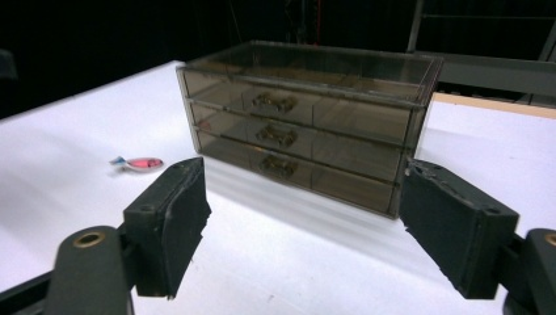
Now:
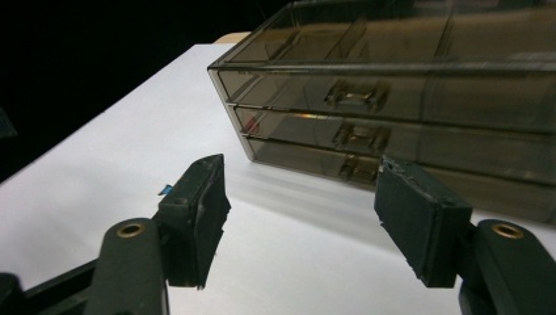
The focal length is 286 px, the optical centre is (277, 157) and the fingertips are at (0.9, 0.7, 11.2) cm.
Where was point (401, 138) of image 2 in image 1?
[301, 139]
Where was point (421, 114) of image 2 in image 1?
[313, 121]
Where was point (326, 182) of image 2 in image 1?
[249, 173]
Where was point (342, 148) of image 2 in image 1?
[263, 145]
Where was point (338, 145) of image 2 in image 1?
[259, 139]
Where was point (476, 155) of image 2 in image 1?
[347, 156]
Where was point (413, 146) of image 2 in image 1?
[309, 146]
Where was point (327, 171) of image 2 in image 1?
[252, 165]
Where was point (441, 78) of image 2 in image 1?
[331, 97]
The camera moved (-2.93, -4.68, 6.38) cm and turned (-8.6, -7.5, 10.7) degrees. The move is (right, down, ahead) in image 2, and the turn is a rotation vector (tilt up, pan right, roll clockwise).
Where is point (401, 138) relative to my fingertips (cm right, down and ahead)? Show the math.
Match in image 1: (301, 139)
Lens distortion: small
With the camera's turn undone = (301, 139) rotated by (8.6, 7.5, -10.7) degrees = (332, 87)
Shift in x = 332 - 401 = -69 px
Pixels from centre = 332 - 277 = 55 px
Depth = (focal length * move right - pixels from centre * move ahead) / shift = (286 * (-2.93) - 55 * 6.38) / (-69) = (-837.98 - 350.9) / (-69) = -1188.88 / (-69) = 17.2 cm
Right of the camera = (x - centre x) * depth / focal length = (401 - 277) * 17.2 / 286 = 7.5 cm
Down from the camera = (y - centre y) * depth / focal length = (138 - 157) * 17.2 / 286 = -1.1 cm
From the fingertips = (right, down, depth) - fingertips = (7.5, -1.1, 17.2) - (0.9, 0.7, 11.2) = (6.6, -1.8, 6.0) cm
Is that point where the fingertips would close? no
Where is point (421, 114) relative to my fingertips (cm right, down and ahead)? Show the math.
Match in image 1: (313, 121)
Lens distortion: small
With the camera's turn undone = (313, 121) rotated by (8.6, 7.5, -10.7) degrees = (342, 65)
Shift in x = 342 - 421 = -79 px
Pixels from centre = 342 - 277 = 65 px
Depth = (focal length * move right - pixels from centre * move ahead) / shift = (286 * (-2.93) - 65 * 6.38) / (-79) = (-837.98 - 414.7) / (-79) = -1252.68 / (-79) = 15.9 cm
Right of the camera = (x - centre x) * depth / focal length = (421 - 277) * 15.9 / 286 = 8.0 cm
Down from the camera = (y - centre y) * depth / focal length = (114 - 157) * 15.9 / 286 = -2.4 cm
From the fingertips = (right, down, depth) - fingertips = (8.0, -2.4, 15.9) - (0.9, 0.7, 11.2) = (7.1, -3.1, 4.7) cm
Is that point where the fingertips would close? no
